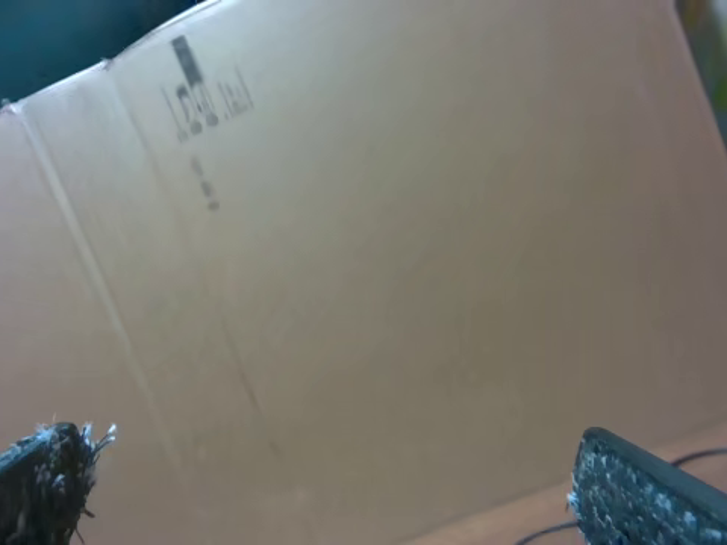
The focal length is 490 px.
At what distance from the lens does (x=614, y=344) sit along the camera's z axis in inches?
25.41

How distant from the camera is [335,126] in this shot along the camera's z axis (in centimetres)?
63.5

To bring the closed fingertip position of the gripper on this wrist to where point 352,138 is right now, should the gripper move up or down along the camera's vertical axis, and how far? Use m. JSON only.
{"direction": "up", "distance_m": 0.208}

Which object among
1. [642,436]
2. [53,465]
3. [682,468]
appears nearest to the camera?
[53,465]

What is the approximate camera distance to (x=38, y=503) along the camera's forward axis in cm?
7.5

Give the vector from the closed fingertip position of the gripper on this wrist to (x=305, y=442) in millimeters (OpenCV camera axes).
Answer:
(-74, 196, 568)

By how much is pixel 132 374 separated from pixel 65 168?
11.63 inches

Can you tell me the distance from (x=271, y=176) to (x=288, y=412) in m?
0.317

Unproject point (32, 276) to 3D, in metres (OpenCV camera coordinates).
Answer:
(-0.458, 0.005, 0.652)

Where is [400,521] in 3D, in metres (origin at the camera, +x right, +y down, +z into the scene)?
(0.050, 0.337, 0.667)

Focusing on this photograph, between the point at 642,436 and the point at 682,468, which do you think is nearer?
the point at 682,468

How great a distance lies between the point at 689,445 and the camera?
0.623 metres

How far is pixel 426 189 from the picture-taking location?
638mm

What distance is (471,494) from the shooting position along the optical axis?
66.3 centimetres

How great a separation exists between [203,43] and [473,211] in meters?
0.414

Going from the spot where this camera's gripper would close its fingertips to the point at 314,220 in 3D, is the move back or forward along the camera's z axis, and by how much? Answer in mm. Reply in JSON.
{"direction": "forward", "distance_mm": 549}

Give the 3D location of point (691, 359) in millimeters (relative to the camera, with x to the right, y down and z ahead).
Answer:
(417, 111, 644)

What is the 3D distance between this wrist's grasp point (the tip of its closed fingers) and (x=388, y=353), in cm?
56.4

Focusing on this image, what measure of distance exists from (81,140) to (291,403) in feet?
1.495

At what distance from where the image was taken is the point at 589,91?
2.048 feet

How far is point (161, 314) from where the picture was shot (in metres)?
0.654

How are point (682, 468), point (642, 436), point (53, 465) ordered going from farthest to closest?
1. point (642, 436)
2. point (682, 468)
3. point (53, 465)

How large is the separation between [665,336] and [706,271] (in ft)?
0.313

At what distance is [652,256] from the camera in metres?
0.636

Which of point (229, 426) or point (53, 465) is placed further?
point (229, 426)

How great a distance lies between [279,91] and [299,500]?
0.549 meters
